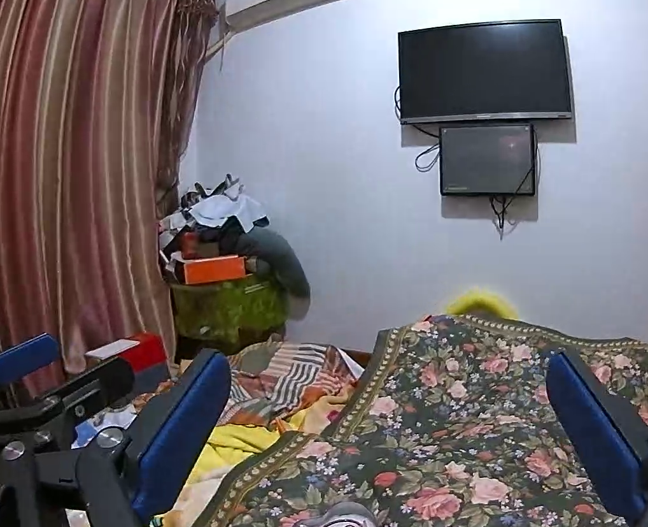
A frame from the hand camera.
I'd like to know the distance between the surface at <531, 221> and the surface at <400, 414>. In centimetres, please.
Around 108.0 centimetres.
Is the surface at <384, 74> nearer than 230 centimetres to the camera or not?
Yes.
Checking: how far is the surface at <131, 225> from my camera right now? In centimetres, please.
Depth: 180.4 centimetres.
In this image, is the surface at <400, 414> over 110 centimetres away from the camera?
No.
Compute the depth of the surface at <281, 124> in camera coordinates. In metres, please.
It's 1.945 metres away.
